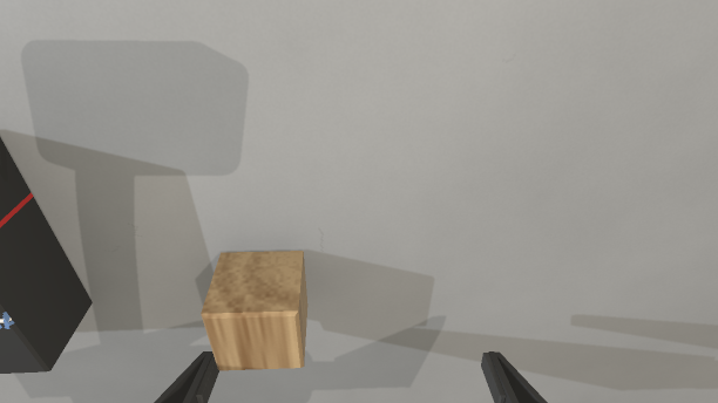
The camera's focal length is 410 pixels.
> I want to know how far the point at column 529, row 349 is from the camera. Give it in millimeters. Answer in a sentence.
The depth of the point at column 529, row 349 is 180 mm.
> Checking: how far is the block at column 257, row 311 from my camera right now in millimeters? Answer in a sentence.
The camera sees the block at column 257, row 311 at a depth of 117 mm.
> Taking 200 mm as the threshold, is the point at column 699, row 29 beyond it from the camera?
no
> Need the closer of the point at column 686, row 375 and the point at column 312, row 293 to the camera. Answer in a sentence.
Of the point at column 686, row 375 and the point at column 312, row 293, the shallower in depth is the point at column 312, row 293.
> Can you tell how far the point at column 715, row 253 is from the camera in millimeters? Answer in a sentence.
The point at column 715, row 253 has a depth from the camera of 151 mm.
